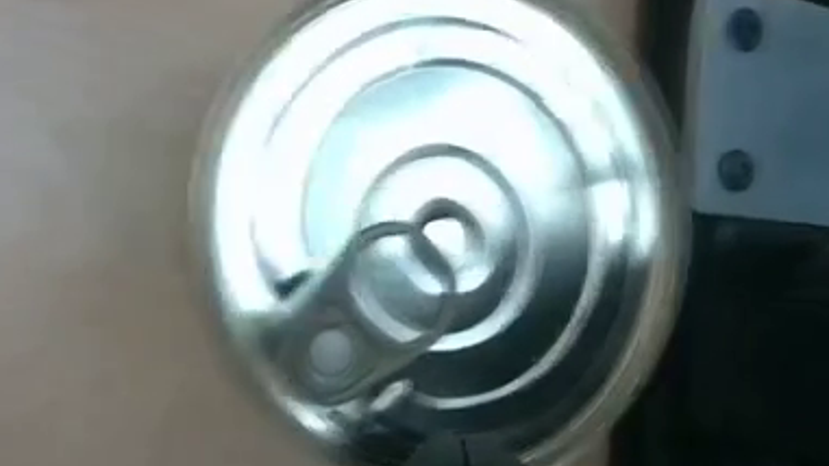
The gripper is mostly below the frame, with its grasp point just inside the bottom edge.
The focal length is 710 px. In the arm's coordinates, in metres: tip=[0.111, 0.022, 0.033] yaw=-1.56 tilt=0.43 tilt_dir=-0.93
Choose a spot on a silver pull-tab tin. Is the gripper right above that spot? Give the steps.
Silver pull-tab tin: pixel (436, 281)
Spot straight below the gripper: (368, 400)
Error right in the picture ~ 0.000 m
Error up in the picture ~ 0.027 m
Picture right, in the arm's axes = (cos(yaw), sin(yaw)) = (cos(-1.56), sin(-1.56)) = (0.011, -1.000)
Picture up, in the arm's axes = (-sin(yaw), cos(yaw)) = (1.000, 0.011)
Move = error right * picture right + error up * picture up = 0.000 * (0.011, -1.000) + 0.027 * (1.000, 0.011) = (0.027, 0.000) m
Goal = tip + move = (0.111, 0.022) + (0.027, 0.000) = (0.138, 0.022) m
Length of the move = sqrt(0.027**2 + 0.000**2) = 0.027 m
Lined up (within 0.02 m)? 0.027 >= 0.02, so no
